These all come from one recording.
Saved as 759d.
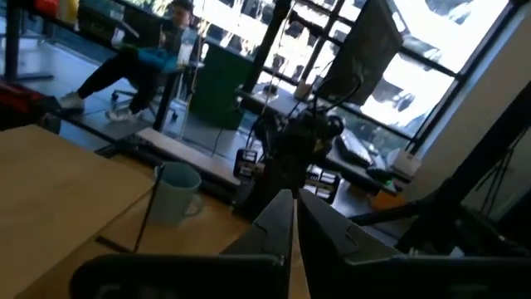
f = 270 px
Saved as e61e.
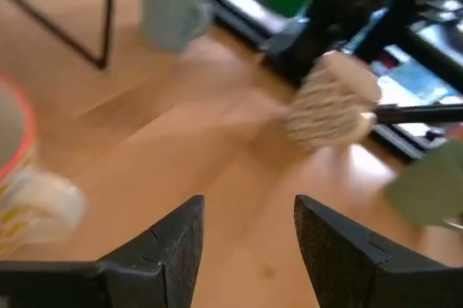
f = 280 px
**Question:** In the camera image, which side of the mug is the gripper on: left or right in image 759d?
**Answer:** right

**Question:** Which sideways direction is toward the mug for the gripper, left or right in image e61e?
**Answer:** right

